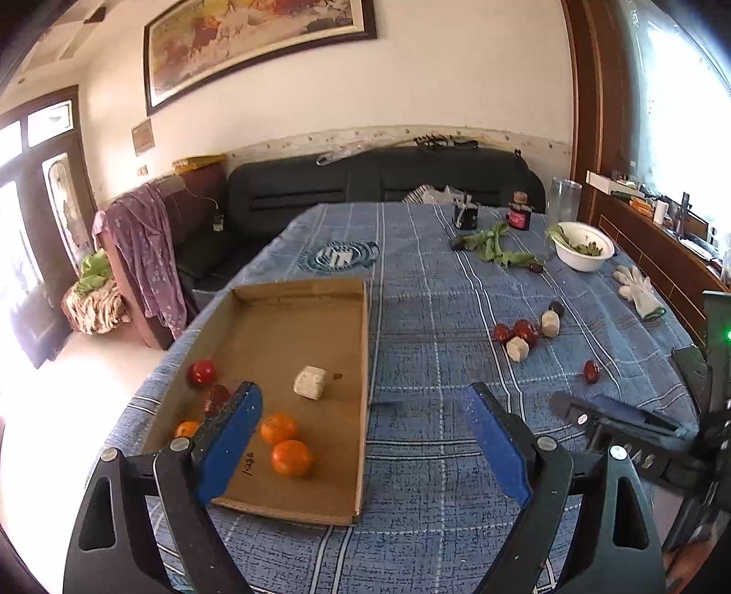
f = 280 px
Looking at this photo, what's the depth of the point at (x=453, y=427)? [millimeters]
236 mm
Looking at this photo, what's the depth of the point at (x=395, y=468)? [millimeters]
209 mm
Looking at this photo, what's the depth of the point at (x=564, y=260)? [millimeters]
449 mm
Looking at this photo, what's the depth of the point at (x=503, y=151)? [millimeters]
1232 mm
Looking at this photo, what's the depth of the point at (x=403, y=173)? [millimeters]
1312 mm
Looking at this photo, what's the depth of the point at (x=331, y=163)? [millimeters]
1366 mm
